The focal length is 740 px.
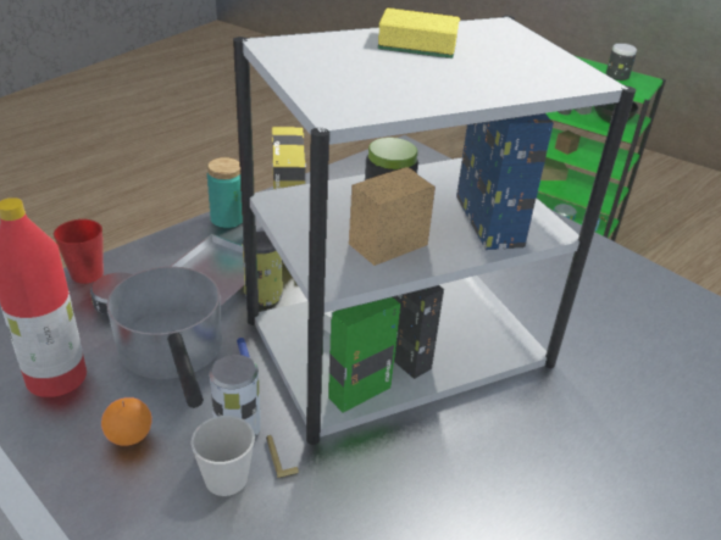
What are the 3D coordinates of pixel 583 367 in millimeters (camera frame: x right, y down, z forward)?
(379, 166, 1233)

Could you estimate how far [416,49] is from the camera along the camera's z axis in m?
0.98

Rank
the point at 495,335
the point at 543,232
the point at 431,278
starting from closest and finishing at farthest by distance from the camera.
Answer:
the point at 431,278
the point at 543,232
the point at 495,335

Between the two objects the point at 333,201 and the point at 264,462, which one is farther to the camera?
the point at 333,201

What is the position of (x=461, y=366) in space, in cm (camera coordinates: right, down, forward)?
(16.6, 15.8, 119.6)

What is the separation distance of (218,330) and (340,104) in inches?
19.72

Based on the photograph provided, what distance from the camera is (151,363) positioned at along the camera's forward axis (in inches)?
45.08

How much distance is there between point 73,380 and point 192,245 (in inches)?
15.83

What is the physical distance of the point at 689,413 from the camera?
1158 mm

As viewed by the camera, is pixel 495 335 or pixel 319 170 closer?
pixel 319 170

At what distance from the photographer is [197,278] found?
1.24m

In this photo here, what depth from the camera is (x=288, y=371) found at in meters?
1.17

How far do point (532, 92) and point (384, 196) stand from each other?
0.23 metres

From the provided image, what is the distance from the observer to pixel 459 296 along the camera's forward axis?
4.406 feet

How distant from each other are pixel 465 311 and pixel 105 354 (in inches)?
23.96

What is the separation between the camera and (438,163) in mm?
1246

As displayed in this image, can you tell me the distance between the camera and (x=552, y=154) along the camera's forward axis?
267.1cm
